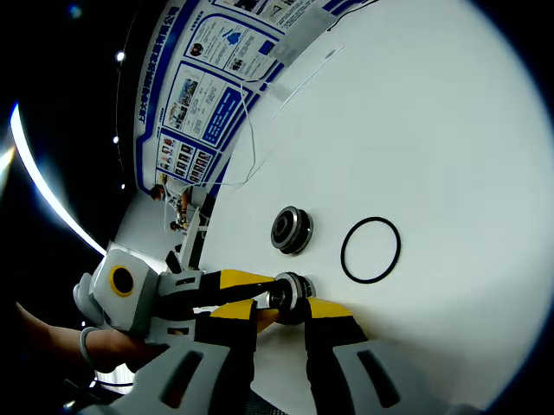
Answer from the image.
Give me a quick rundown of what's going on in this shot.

Gripper fingers are closing around a round metallic and dark part on a white tabletop, with a second gripper-like device reaching in from the left. A similar round part and a thin black ring lie nearby. Blue and white display panels and some people are visible in the background.

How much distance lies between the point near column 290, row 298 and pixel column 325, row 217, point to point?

7.4 cm.

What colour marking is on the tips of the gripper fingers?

The finger tips have yellow sections.

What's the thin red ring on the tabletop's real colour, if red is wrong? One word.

Black

